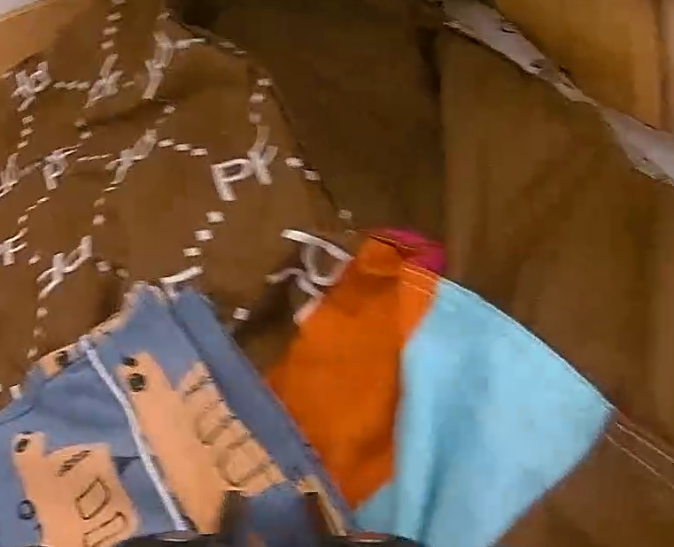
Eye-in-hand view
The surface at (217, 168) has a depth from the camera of 27 cm.
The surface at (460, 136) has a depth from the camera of 23 cm.
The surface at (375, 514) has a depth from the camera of 17 cm.
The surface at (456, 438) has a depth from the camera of 16 cm.
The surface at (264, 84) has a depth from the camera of 28 cm.
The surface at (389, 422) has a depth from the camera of 18 cm.
